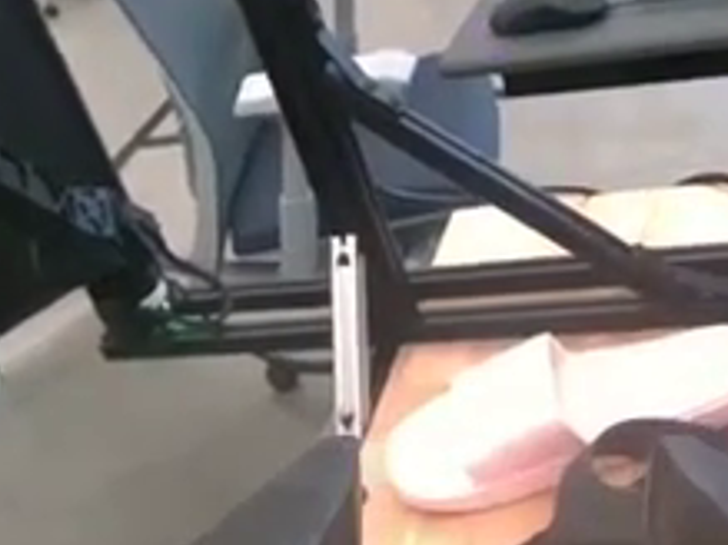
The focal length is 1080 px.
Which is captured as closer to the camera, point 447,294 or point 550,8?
point 447,294

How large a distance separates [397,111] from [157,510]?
164.2 centimetres

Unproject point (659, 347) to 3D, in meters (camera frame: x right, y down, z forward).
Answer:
(0.202, 0.051, 0.727)

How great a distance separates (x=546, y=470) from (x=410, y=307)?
227 mm

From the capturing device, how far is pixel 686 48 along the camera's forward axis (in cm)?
102.3

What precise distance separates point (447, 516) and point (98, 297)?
40.4 cm

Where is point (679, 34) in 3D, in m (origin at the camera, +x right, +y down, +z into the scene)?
(0.304, -0.228, 1.027)

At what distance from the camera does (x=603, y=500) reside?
59.2 centimetres

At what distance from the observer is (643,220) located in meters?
0.90

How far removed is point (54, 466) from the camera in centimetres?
246.2

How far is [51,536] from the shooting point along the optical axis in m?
2.25

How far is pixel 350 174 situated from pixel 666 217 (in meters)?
0.29

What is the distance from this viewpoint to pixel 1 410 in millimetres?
2732

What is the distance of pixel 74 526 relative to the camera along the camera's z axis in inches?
88.84

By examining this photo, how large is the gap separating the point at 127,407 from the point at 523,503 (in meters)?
1.99

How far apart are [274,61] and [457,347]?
0.27 m

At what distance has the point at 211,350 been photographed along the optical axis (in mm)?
969

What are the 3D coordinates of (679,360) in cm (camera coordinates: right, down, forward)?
(21.0, 5.9, 70.6)

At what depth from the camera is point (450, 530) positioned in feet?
2.25
